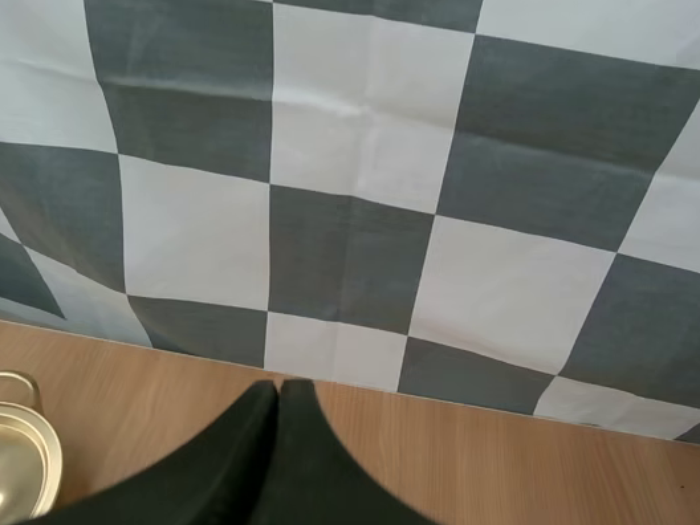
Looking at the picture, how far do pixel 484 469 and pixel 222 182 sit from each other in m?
0.397

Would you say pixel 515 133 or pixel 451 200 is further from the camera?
pixel 451 200

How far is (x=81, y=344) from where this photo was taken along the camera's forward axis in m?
0.605

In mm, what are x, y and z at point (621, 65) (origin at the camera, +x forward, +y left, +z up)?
(356, -187, 136)

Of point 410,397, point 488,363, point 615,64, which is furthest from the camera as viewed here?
point 410,397

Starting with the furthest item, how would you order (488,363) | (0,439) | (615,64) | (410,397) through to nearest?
(410,397) > (488,363) > (0,439) > (615,64)

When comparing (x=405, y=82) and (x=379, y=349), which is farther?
(x=379, y=349)

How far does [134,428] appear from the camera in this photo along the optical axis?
1.755 feet

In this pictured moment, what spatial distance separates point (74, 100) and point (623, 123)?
1.522 feet

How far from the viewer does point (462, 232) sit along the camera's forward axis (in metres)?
0.470

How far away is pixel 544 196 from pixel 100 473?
0.490 metres

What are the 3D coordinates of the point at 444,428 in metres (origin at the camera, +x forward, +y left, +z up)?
(0.569, -0.104, -0.184)

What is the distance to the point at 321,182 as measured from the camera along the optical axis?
47.2cm

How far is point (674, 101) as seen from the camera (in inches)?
14.18

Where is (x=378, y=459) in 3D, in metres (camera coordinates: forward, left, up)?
(0.536, -0.029, -0.205)

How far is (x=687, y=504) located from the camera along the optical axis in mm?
530

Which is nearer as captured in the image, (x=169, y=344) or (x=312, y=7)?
(x=312, y=7)

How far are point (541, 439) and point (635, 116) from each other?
35.9 centimetres

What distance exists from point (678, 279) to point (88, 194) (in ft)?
1.836

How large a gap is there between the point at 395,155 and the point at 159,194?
24.0 cm

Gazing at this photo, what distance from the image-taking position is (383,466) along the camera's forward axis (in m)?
0.531

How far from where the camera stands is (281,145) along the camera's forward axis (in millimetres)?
458

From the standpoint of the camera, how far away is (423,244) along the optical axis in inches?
19.17
